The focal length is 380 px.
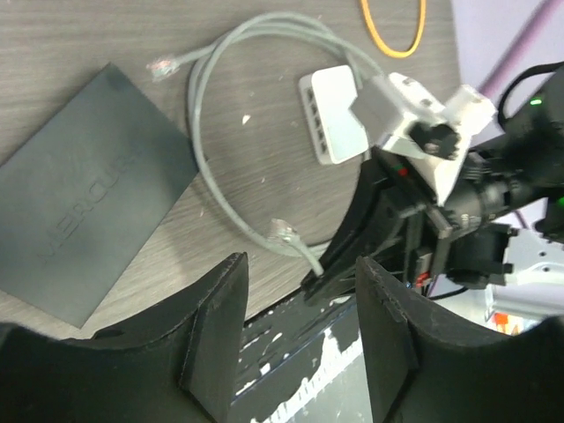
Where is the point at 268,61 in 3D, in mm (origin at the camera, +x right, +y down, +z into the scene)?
(-13, -155, 395)

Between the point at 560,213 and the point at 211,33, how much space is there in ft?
1.061

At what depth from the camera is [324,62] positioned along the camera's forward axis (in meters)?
0.450

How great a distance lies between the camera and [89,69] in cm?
28.7

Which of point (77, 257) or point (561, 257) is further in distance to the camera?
point (561, 257)

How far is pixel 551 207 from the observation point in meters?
0.267

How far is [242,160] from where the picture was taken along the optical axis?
376mm

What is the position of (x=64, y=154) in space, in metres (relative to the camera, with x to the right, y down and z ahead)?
(-0.141, -0.037, 0.256)

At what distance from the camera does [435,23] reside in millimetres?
625

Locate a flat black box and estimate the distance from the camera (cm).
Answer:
(64, 219), 25.7 cm

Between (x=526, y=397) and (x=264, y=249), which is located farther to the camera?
(x=264, y=249)

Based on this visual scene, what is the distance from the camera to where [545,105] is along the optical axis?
0.632ft

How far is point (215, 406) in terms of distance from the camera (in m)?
0.096

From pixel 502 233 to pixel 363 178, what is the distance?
30.3cm

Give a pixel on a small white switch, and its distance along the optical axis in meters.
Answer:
(333, 115), 0.429 meters

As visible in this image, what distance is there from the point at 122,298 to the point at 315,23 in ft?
1.155

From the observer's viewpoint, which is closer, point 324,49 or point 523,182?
point 523,182

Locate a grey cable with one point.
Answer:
(197, 131)

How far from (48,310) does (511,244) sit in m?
0.473

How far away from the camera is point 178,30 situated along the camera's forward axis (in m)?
0.331
